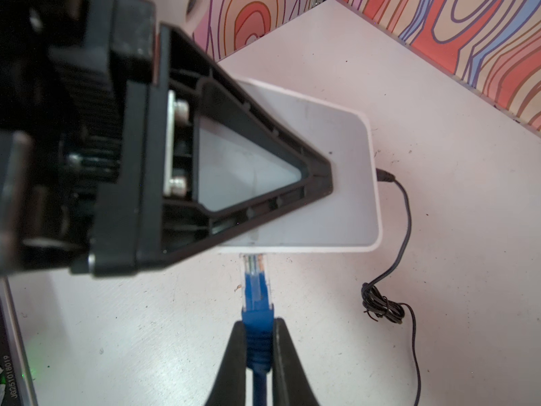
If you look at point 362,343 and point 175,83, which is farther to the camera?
point 362,343

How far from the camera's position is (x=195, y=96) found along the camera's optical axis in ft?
0.216

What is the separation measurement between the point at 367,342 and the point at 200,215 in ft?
0.879

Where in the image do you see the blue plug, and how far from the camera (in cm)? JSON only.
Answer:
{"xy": [255, 285], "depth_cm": 9.3}

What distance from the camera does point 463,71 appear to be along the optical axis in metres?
0.417

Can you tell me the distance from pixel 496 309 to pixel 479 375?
0.229 feet

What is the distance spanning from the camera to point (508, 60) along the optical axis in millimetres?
371

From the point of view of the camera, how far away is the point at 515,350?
0.256 metres

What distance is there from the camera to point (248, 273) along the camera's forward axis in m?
0.095

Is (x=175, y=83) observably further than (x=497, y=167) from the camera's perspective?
No

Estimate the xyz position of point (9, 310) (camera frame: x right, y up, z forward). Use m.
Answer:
(-0.321, -0.124, 0.258)

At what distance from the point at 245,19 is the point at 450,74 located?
39.9 cm

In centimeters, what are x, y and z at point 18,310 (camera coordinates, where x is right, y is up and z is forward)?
(-31.0, -12.4, 25.9)

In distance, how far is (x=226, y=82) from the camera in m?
0.076

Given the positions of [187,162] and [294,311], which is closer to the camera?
[187,162]

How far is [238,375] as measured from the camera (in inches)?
2.54

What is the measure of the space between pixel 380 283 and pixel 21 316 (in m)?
0.435

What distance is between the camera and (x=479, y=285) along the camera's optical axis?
280 millimetres

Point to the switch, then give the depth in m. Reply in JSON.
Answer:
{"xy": [341, 182], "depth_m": 0.111}
